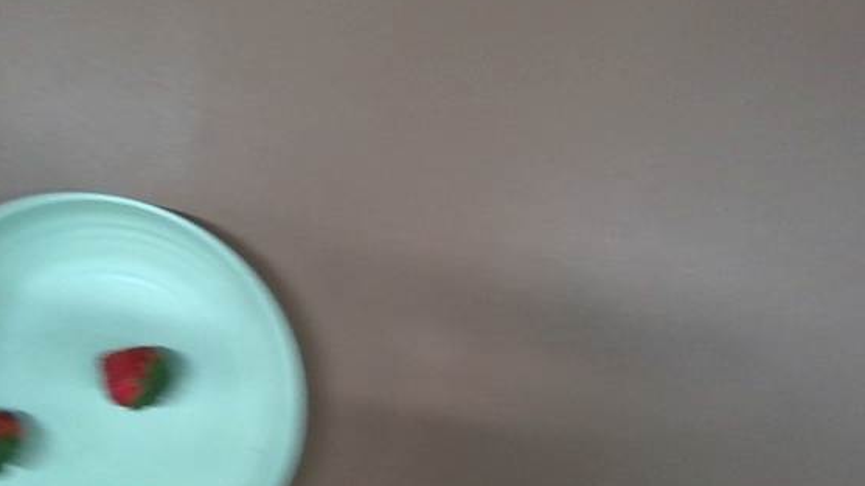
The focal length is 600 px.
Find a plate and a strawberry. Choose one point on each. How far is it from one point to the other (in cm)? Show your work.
Plate: pixel (3, 319), depth ≈ 30.0 cm
Strawberry: pixel (135, 373), depth ≈ 28.6 cm
Difference across the image ≈ 7.7 cm
Depth difference = 30.0 - 28.6 = 1.4 cm
Total distance = √(difference across the image² + depth difference²) = √(7.7² + 1.4²) = 7.8 cm
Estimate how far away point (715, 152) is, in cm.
31.4
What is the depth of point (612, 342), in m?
0.327
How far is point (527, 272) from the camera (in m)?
0.318
